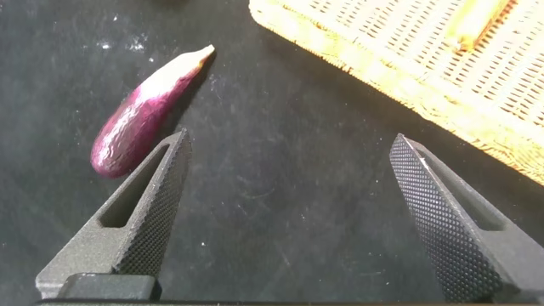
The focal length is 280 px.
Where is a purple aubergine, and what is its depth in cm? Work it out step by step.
Location: (123, 143)
Edge pixels: (102, 174), (183, 53)
Size in the image = sqrt((183 - 102)^2 + (174 - 53)^2) = 146 px
Real size ≈ 14.9 cm
Depth = focal length * real size / size in the image = 280 * 14.9 / 146 = 28.6 cm
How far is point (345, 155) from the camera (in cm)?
26.5
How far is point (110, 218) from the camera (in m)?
0.084
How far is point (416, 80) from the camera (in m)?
0.202
